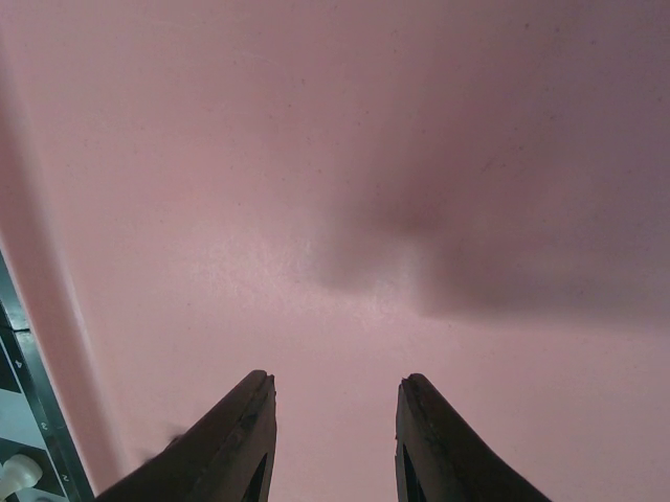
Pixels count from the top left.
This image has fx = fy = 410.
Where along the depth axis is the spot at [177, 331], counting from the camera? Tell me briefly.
The spot at [177, 331] is at a depth of 5.4 inches.
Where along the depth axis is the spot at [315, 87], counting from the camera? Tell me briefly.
The spot at [315, 87] is at a depth of 3.7 inches.
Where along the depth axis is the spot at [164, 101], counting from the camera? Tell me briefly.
The spot at [164, 101] is at a depth of 4.1 inches.
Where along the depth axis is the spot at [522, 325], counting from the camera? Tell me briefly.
The spot at [522, 325] is at a depth of 4.1 inches.
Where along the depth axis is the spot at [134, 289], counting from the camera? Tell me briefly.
The spot at [134, 289] is at a depth of 5.3 inches.
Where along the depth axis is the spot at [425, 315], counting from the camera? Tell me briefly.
The spot at [425, 315] is at a depth of 4.4 inches.
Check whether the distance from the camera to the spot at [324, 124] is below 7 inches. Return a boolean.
true
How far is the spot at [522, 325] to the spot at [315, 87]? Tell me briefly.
As the crow flies, the spot at [522, 325] to the spot at [315, 87] is 3.1 inches.
